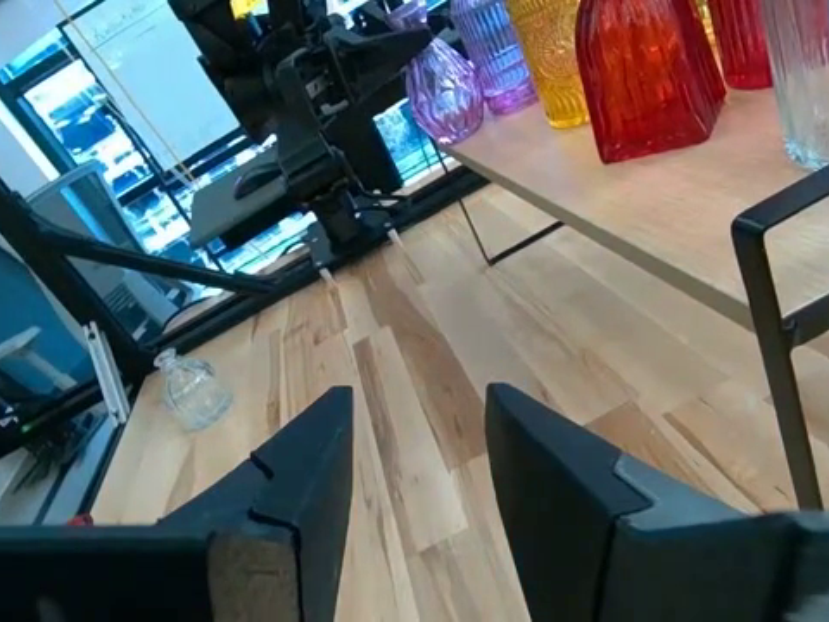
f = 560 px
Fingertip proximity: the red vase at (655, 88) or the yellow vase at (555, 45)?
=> the red vase
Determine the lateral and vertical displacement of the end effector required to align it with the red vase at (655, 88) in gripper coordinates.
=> right by 0.125 m, up by 0.063 m
